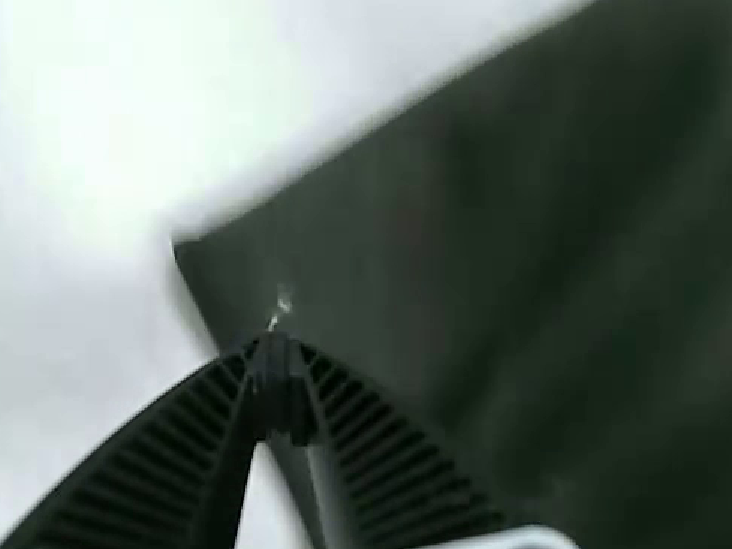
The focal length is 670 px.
Operator: What is the depth value of the dark shirt at (520, 287)?
Robot: around 6.8 inches
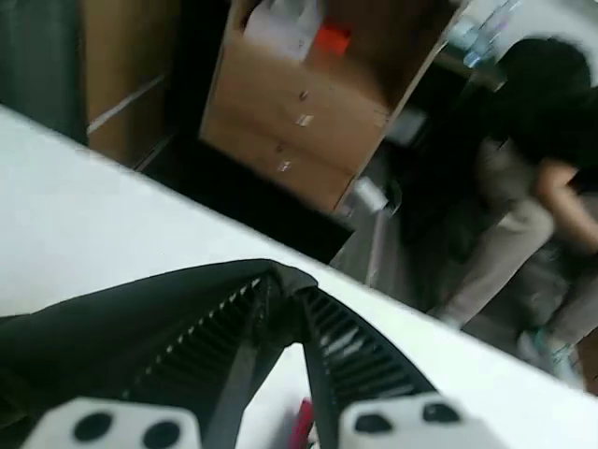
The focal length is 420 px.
Operator: What is the depth value of pixel (503, 312)?
Robot: around 71.5 inches
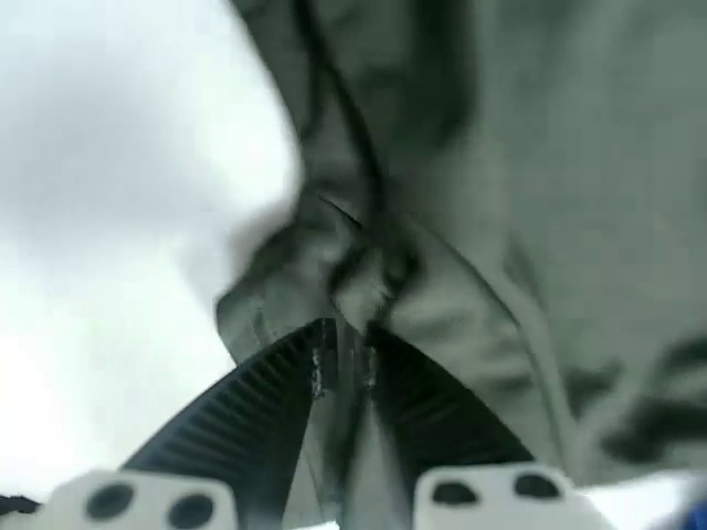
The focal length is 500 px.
Operator: What is the depth value of the shirt at (530, 165)?
Robot: around 5.5 inches
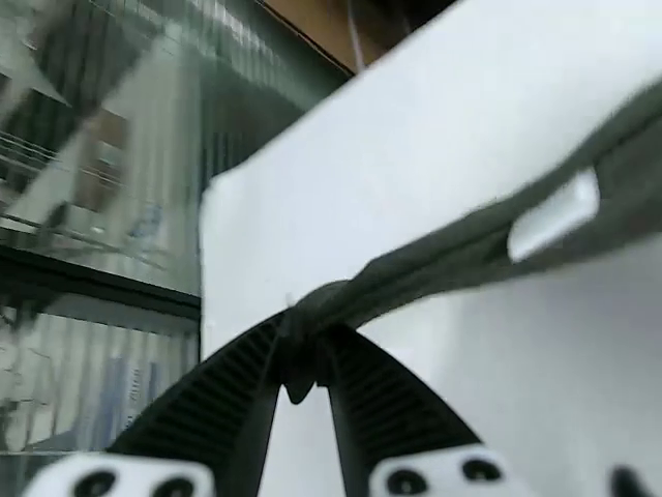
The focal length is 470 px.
Operator: What is the depth value of pixel (375, 416)?
Robot: around 3.6 inches
